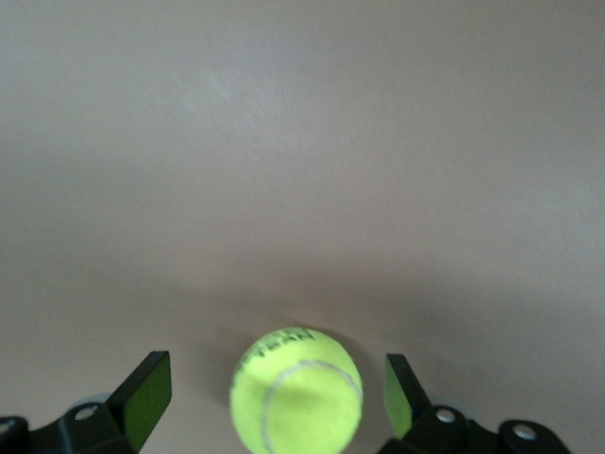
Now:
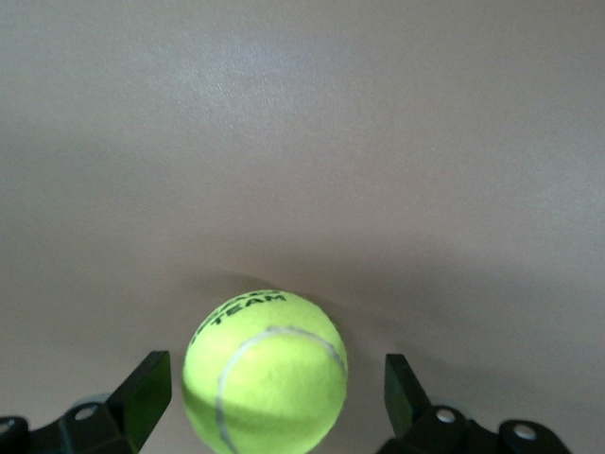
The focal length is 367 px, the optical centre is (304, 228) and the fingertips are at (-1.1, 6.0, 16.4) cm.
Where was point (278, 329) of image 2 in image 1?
[309, 362]
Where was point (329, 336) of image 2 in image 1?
[347, 367]
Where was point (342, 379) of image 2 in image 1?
[357, 403]
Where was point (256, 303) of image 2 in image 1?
[291, 341]
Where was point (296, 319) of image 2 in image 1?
[321, 354]
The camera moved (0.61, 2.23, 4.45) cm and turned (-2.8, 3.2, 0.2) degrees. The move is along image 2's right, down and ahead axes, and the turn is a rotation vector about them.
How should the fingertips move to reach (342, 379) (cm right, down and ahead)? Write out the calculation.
In image 1: (357, 403)
Lens distortion: small
Without the rotation = (357, 403) rotated by (2.8, -3.2, -0.2) degrees = (336, 380)
Parallax in x = 336 - 342 = -6 px, too small to triangulate
Depth ≈ 14.8 cm
Right of the camera = (x - centre x) · depth / focal length = (342 - 304) · 14.8 / 367 = 1.5 cm
Down from the camera = (y - centre y) · depth / focal length = (379 - 228) · 14.8 / 367 = 6.1 cm
From the fingertips = (right, down, depth) - fingertips = (1.5, 6.1, 14.8) - (-1.1, 6.0, 16.4) = (2.6, 0.1, -1.6) cm
Between the fingers? maybe
